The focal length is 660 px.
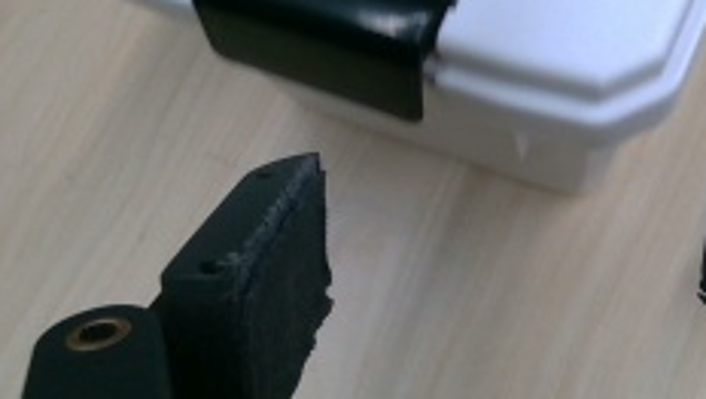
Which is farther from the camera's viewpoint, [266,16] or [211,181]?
[211,181]

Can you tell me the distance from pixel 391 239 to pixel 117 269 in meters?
0.130

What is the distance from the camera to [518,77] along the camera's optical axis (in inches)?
5.84

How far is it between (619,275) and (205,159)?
19.7 centimetres

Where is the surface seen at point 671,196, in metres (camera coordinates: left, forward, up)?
(-0.133, 0.260, 0.001)

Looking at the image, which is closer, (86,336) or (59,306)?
(86,336)

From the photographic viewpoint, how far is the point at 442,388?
0.891 ft

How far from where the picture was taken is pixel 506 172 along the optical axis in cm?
27.0

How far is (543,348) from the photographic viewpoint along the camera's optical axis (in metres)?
0.263

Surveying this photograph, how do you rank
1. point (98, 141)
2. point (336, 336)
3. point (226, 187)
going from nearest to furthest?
point (336, 336)
point (226, 187)
point (98, 141)

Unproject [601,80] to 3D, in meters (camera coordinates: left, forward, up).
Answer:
(-0.055, 0.140, 0.026)

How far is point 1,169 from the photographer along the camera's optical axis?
1.187 feet

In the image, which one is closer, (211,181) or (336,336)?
(336,336)

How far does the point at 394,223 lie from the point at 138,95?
0.150 m

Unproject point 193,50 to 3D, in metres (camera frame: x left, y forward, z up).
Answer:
(0.079, 0.345, 0.076)

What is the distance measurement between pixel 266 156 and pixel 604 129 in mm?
197

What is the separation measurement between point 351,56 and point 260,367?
10.1 cm

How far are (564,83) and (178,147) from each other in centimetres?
23.1

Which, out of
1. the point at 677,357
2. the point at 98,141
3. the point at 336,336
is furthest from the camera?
the point at 98,141

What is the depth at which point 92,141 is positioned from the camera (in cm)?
35.0

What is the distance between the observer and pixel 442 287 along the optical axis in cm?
28.1

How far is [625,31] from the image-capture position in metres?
0.140

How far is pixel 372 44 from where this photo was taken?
15.8 cm
